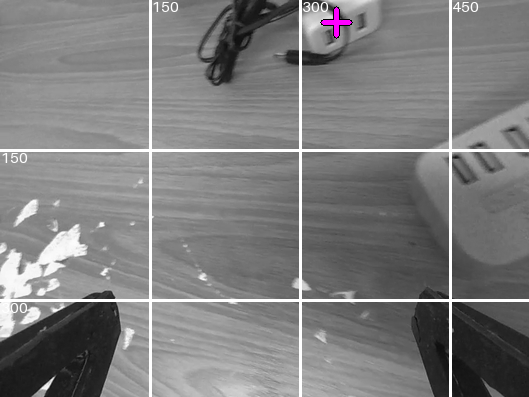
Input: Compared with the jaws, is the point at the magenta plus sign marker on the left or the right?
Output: Right
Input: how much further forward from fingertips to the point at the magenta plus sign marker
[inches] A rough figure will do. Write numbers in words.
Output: Five inches
